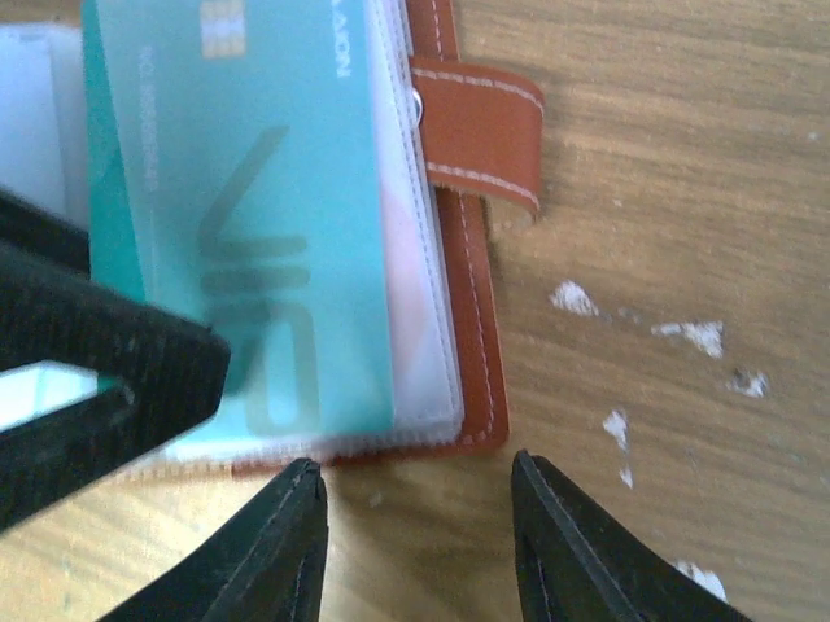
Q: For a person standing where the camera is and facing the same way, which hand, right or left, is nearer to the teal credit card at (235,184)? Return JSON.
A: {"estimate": "left"}
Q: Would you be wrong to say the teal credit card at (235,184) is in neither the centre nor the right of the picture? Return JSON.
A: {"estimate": "no"}
